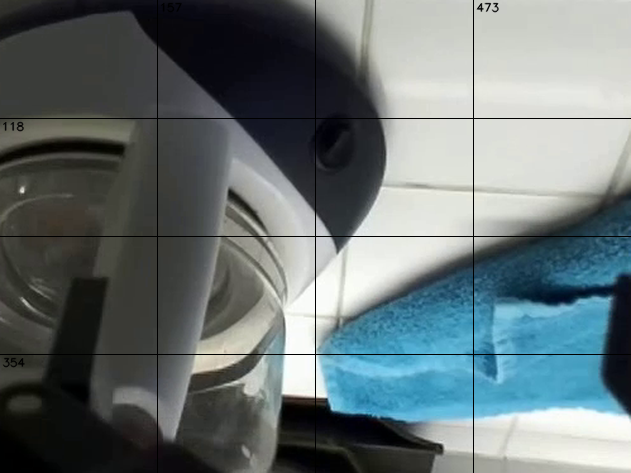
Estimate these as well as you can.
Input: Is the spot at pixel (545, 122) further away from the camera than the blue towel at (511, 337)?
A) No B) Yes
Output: A
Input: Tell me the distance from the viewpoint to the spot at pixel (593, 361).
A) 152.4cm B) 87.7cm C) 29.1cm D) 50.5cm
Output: D
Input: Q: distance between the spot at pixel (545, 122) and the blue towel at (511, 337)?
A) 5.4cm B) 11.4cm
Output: B
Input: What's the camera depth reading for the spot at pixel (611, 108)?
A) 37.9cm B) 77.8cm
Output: A
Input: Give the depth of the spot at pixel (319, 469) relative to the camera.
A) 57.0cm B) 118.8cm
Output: A
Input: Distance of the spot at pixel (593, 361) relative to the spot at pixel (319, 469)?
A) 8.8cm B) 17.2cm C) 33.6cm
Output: B
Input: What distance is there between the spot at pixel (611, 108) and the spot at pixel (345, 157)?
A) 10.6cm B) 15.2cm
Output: A
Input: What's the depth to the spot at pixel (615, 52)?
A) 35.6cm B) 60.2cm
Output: A
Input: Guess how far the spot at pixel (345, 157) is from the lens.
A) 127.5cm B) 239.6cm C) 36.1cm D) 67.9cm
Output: C
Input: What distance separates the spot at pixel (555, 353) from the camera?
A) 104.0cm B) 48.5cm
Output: B
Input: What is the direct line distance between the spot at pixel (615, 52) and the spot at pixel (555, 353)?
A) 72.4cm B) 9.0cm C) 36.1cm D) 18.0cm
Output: D
